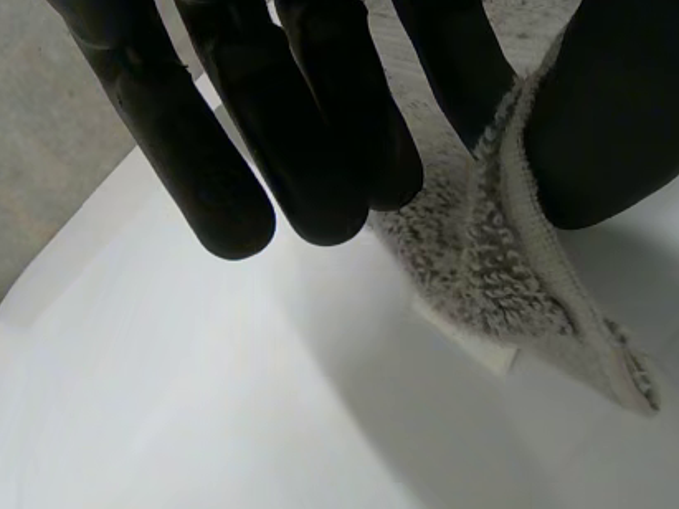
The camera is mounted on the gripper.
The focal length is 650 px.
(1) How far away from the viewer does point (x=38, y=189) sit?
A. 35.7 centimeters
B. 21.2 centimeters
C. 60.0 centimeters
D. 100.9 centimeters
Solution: C
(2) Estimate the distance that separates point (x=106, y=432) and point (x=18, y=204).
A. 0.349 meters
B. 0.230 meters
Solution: A
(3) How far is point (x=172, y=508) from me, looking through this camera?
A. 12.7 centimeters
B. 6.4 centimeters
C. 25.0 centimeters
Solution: C
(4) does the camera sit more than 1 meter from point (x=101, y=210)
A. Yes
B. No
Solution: B
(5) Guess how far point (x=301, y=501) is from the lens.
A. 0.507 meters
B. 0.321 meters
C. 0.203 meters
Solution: C
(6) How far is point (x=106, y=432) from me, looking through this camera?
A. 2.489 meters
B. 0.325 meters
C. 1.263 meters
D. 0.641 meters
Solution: B
